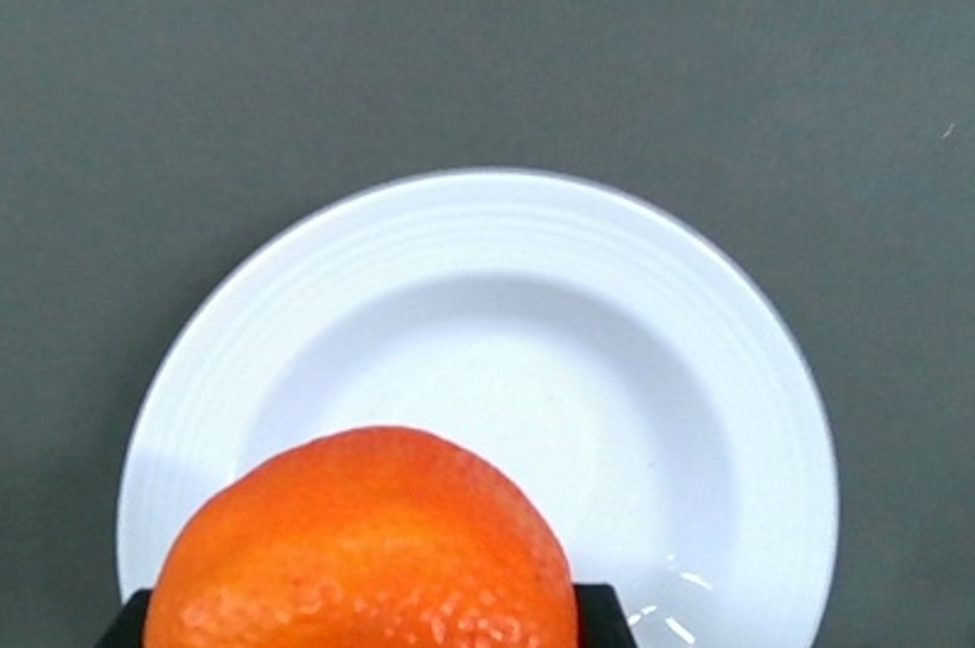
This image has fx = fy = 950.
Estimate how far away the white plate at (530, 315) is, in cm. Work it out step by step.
Actual size: about 20.9 cm
Edges: (170, 349), (834, 486)
Size in the image = sqrt((834 - 170)^2 + (486 - 349)^2) = 678 px
Depth = focal length * actual size / size in the image = 950 * 20.9 / 678 = 29.3 cm
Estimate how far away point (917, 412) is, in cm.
33.0
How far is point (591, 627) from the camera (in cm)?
13.9
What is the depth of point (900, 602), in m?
0.335
